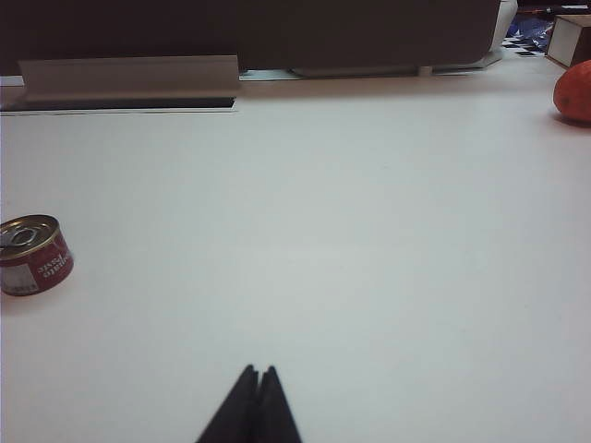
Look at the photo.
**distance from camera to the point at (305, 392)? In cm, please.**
24.0

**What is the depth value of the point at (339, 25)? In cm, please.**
70.1

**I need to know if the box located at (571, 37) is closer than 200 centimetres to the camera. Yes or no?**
yes

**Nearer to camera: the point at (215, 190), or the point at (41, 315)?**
point at (41, 315)

